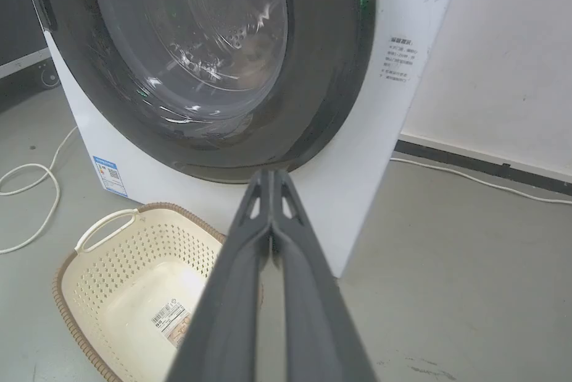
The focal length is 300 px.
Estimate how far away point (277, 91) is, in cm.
37.6
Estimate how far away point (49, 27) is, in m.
0.459
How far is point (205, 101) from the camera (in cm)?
51.3
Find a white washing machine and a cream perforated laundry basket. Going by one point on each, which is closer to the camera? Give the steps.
White washing machine: at (239, 48), depth ≈ 44.7 cm
Cream perforated laundry basket: at (129, 282), depth ≈ 60.2 cm
Comparison: 44.7 < 60.2
Answer: white washing machine
